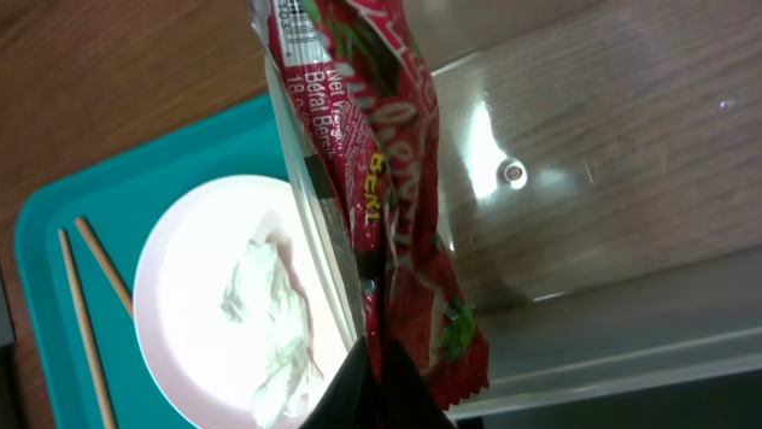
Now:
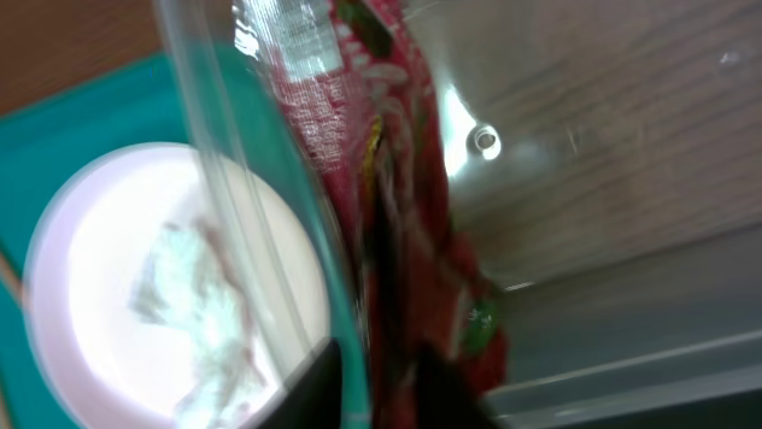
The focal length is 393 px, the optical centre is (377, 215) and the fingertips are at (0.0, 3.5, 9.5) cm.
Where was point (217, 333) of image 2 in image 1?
[287, 332]
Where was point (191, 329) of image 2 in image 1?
[267, 328]
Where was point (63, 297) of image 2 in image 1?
[155, 299]
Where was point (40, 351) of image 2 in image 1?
[140, 348]
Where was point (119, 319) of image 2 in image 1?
[206, 318]
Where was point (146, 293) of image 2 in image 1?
[234, 297]
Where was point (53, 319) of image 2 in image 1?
[148, 319]
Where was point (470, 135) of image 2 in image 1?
[500, 167]
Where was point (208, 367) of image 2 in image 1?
[279, 360]
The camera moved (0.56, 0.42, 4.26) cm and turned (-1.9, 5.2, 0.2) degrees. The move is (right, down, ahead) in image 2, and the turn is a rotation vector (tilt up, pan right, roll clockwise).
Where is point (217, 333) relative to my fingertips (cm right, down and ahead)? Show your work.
In image 1: (287, 332)
Lens distortion: small
Without the rotation = (287, 332) rotated by (1.9, -5.2, -0.2) degrees = (250, 321)
Parallax in x = 250 − 217 = 33 px
Pixels from centre = 250 − 377 = -127 px
Depth = (focal length × move right − pixels from centre × move ahead) / parallax = (393 × 0.56 − (-127) × 4.26) / 33 = (220.08 − (-541.02)) / 33 = 761.1 / 33 = 23.1 cm
Right of the camera = (x − centre x) × depth / focal length = (217 − 377) × 23.1 / 393 = -9.4 cm
Down from the camera = (y − centre y) × depth / focal length = (333 − 215) × 23.1 / 393 = 6.9 cm
Offset = (right, down, depth) − fingertips = (-9.4, 6.9, 23.1) − (0.0, 3.5, 9.5) = (-9.4, 3.4, 13.6) cm
If I closed now, would that point be between the fingertips? no
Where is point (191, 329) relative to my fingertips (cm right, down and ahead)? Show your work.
In image 1: (267, 328)
Lens distortion: small
Without the rotation = (267, 328) rotated by (1.9, -5.2, -0.2) degrees = (229, 318)
Parallax in x = 229 − 191 = 38 px
Pixels from centre = 229 − 377 = -148 px
Depth = (focal length × move right − pixels from centre × move ahead) / parallax = (393 × 0.56 − (-148) × 4.26) / 38 = (220.08 − (-630.48)) / 38 = 850.56 / 38 = 22.4 cm
Right of the camera = (x − centre x) × depth / focal length = (191 − 377) × 22.4 / 393 = -10.6 cm
Down from the camera = (y − centre y) × depth / focal length = (329 − 215) × 22.4 / 393 = 6.5 cm
Offset = (right, down, depth) − fingertips = (-10.6, 6.5, 22.4) − (0.0, 3.5, 9.5) = (-10.6, 3.0, 12.9) cm
If I closed now, would that point be between the fingertips? no
